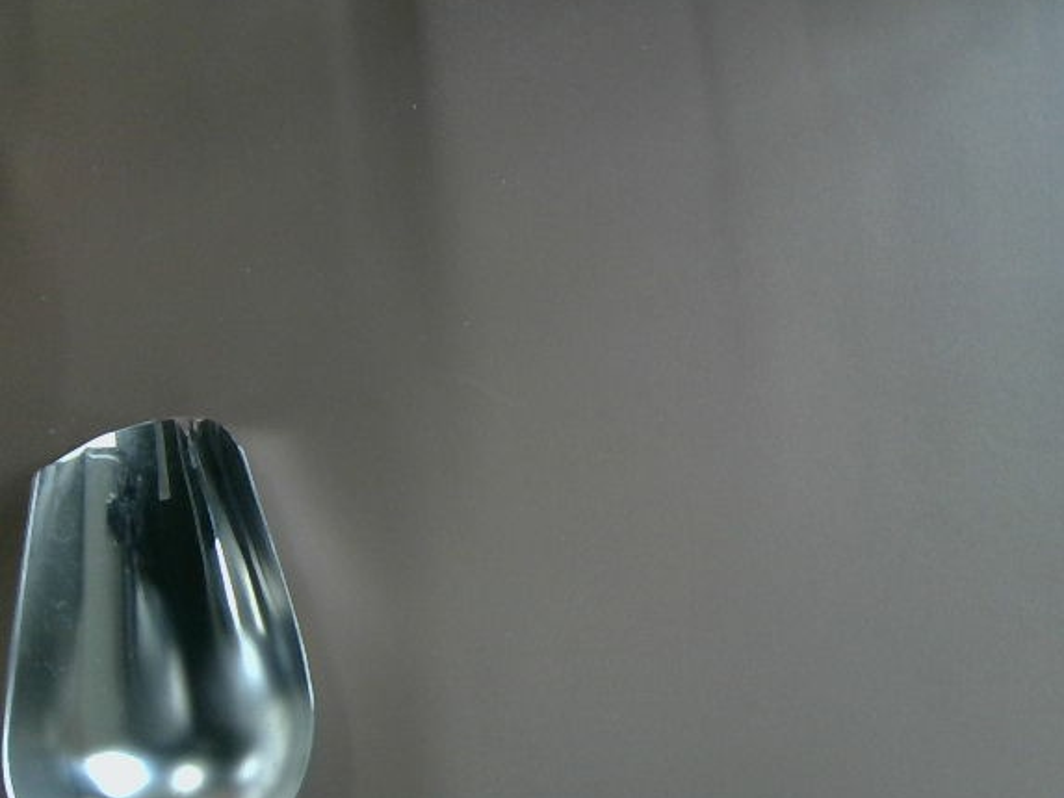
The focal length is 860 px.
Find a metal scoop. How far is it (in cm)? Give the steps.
Location: (162, 700)
Edges: (15, 620), (294, 620)
Apparent size = 294 - 15 = 279 px
Real size ~ 8.7 cm
Depth = focal length * real size / apparent size = 860 * 8.7 / 279 = 26.8 cm
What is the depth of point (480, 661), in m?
0.309
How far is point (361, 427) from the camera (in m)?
0.305
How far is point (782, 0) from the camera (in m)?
0.310
